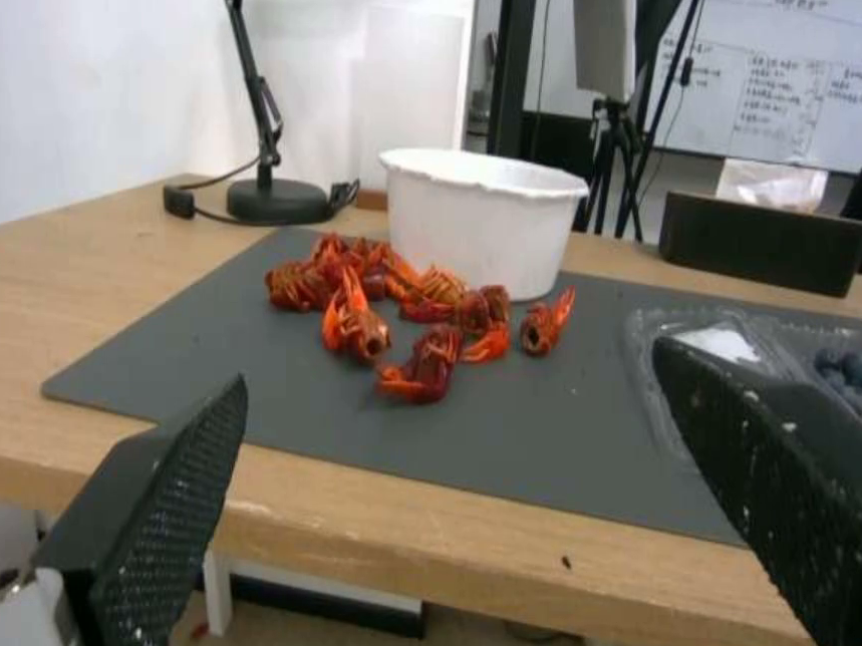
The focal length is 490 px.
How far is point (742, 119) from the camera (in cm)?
224.4
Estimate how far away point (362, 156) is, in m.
0.788
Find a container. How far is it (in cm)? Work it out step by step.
Pixel: (488, 218)
Endpoints: (387, 188), (566, 244)
Apparent size = sqrt((566 - 387)^2 + (244 - 188)^2) = 188 px
Actual size ≈ 18.7 cm
Depth = focal length * actual size / apparent size = 490 * 18.7 / 188 = 48.7 cm
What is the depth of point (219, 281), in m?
0.466
